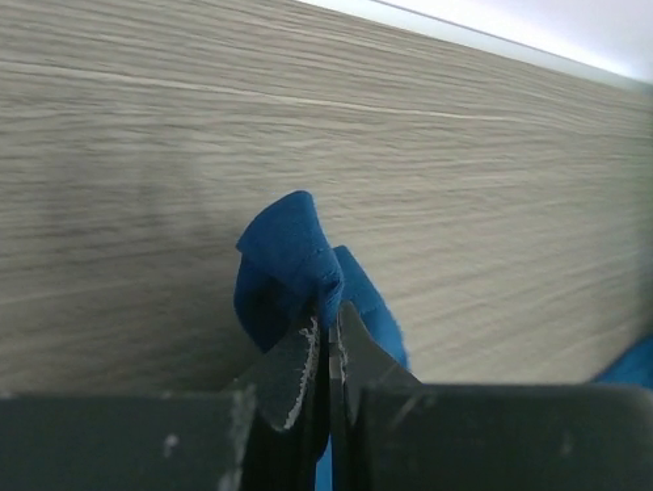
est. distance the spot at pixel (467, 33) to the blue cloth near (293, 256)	21.3 centimeters
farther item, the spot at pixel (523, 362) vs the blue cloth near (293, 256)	the spot at pixel (523, 362)
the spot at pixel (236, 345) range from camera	20.1 centimeters
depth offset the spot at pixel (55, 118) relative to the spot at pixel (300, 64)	-5.8 centimeters
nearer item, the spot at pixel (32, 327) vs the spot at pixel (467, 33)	the spot at pixel (32, 327)
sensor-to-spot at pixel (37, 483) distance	3.0 centimeters
